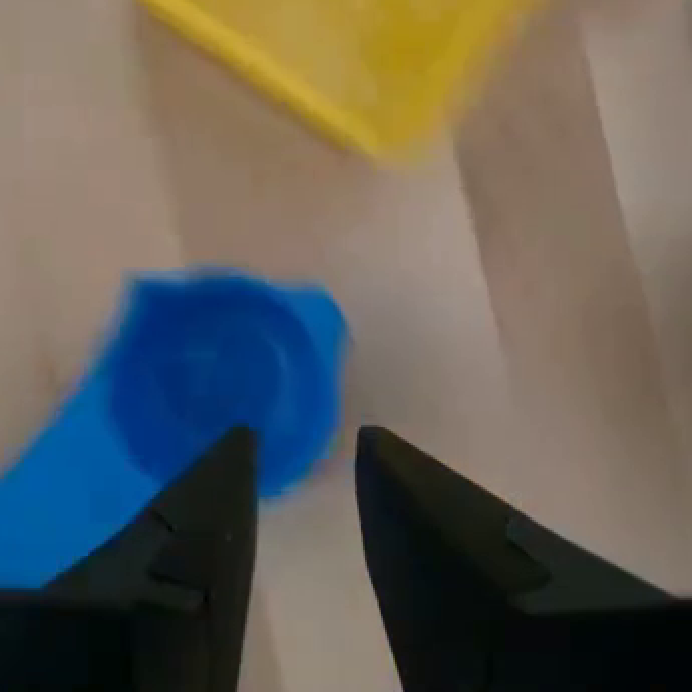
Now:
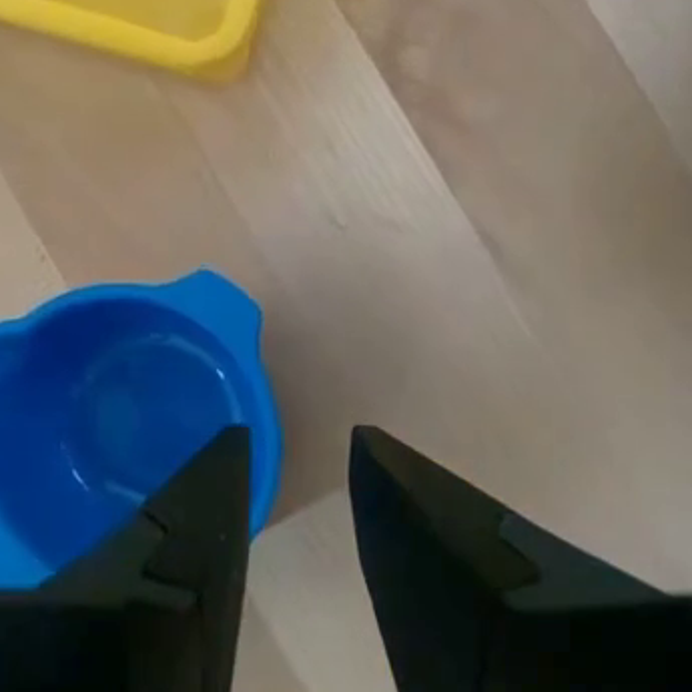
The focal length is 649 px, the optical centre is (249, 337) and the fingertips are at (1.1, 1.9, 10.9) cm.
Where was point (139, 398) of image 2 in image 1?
[226, 362]
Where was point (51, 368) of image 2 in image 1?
[173, 322]
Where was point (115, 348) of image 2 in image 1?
[228, 320]
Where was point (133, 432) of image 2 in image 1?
[216, 386]
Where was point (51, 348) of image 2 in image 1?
[186, 305]
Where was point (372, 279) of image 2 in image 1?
[415, 331]
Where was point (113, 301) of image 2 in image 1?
[246, 292]
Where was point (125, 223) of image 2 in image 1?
[246, 234]
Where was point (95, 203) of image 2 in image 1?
[227, 212]
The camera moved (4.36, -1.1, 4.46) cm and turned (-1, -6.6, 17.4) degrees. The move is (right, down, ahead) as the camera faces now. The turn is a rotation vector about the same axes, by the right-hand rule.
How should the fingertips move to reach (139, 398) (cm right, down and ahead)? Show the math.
Match in image 1: (226, 362)
Lens distortion: small
Without the rotation = (226, 362) rotated by (1, 6.6, -17.4) degrees = (307, 345)
Disparity in x = 307 - 139 = 168 px
Pixels from centre = 307 - 249 = 58 px
Depth = (focal length * move right - pixels from centre * move ahead) / disparity = (649 * 4.36 - 58 * 4.46) / 168 = (2829.64 - 258.68) / 168 = 2570.96 / 168 = 15.3 cm
Right of the camera = (x - centre x) * depth / focal length = (139 - 249) * 15.3 / 649 = -2.6 cm
Down from the camera = (y - centre y) * depth / focal length = (398 - 337) * 15.3 / 649 = 1.4 cm
Offset = (right, down, depth) - fingertips = (-2.6, 1.4, 15.3) - (1.1, 1.9, 10.9) = (-3.7, -0.5, 4.4) cm
If I closed now, would that point be between the fingertips? no
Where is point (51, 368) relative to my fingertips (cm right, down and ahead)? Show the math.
Match in image 1: (173, 322)
Lens distortion: small
Without the rotation = (173, 322) rotated by (1, 6.6, -17.4) degrees = (244, 323)
Disparity in x = 244 - 51 = 193 px
Pixels from centre = 244 - 249 = -5 px
Depth = (focal length * move right - pixels from centre * move ahead) / disparity = (649 * 4.36 - (-5) * 4.46) / 193 = (2829.64 - (-22.3)) / 193 = 2851.94 / 193 = 14.8 cm
Right of the camera = (x - centre x) * depth / focal length = (51 - 249) * 14.8 / 649 = -4.5 cm
Down from the camera = (y - centre y) * depth / focal length = (368 - 337) * 14.8 / 649 = 0.7 cm
Offset = (right, down, depth) - fingertips = (-4.5, 0.7, 14.8) - (1.1, 1.9, 10.9) = (-5.6, -1.2, 3.9) cm
If I closed now, would that point be between the fingertips? no
